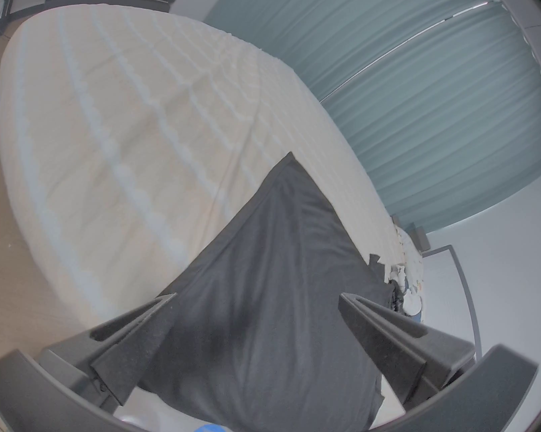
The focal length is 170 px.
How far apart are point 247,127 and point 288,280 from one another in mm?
255

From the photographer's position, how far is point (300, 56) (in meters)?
1.17

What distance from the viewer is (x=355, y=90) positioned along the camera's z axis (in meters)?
1.18

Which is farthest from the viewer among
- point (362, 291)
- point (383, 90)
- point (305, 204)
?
point (383, 90)

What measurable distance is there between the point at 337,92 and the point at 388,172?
33.73 inches

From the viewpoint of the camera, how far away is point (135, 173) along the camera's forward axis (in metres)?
0.13

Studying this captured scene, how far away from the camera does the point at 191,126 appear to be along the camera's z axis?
0.650 ft

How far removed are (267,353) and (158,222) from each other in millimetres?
174

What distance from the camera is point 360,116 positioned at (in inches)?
50.58

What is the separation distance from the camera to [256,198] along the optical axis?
0.756 ft

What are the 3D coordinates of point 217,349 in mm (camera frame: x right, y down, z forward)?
(-45, 120, 127)

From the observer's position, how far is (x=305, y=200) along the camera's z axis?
0.32 metres

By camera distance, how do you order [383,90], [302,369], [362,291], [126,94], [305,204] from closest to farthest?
[126,94], [302,369], [305,204], [362,291], [383,90]

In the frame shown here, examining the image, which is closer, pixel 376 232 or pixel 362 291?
pixel 362 291

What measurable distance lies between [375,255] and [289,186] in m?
0.41

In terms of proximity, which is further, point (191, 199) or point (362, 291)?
point (362, 291)

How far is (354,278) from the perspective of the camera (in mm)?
363

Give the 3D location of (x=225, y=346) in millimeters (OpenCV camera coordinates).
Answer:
(-39, 120, 133)

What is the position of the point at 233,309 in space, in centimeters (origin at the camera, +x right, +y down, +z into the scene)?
(-3.4, 9.0, 15.1)

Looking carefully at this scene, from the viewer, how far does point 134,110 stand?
0.14m

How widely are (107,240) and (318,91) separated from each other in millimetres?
1724

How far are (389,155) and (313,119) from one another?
1.13 meters
